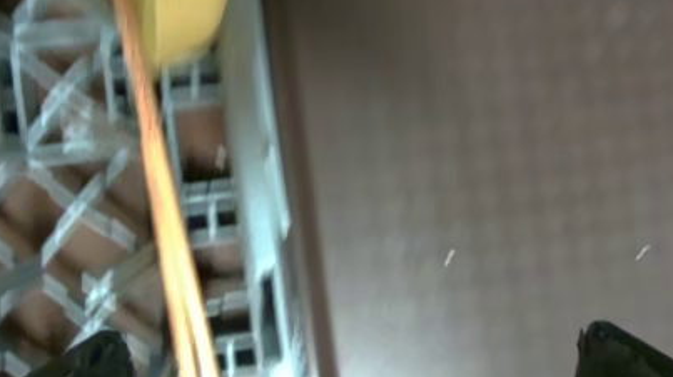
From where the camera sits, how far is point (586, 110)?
0.960 ft

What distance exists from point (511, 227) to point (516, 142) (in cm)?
4.6

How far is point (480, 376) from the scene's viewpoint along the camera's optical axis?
290 millimetres

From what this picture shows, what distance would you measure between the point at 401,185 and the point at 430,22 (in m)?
0.087

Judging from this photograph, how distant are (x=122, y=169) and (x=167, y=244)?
50mm

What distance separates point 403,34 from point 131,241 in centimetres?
16.9

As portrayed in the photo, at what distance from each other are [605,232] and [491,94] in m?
0.099

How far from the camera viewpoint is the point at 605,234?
0.296 m

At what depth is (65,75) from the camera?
0.793 feet

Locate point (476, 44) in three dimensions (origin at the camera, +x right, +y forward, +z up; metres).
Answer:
(0.075, 0.284, 0.077)

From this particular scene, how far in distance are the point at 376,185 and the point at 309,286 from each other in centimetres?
6.1

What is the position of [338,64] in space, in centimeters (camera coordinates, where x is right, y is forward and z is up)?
(0.1, 27.6, 6.4)

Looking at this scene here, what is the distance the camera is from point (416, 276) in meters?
0.284

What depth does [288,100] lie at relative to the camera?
0.891ft

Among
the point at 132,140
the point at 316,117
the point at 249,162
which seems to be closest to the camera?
the point at 249,162

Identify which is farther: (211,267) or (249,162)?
(211,267)

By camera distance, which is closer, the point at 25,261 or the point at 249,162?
the point at 249,162

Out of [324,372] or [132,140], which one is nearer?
[132,140]

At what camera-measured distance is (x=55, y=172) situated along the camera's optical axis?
24.9 cm

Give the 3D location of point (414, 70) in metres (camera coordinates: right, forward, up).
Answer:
(0.041, 0.281, 0.062)

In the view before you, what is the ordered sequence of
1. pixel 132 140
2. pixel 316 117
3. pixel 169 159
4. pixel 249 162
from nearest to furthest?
pixel 249 162 → pixel 169 159 → pixel 132 140 → pixel 316 117

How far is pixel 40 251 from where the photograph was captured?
0.832ft

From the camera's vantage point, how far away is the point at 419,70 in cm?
28.1
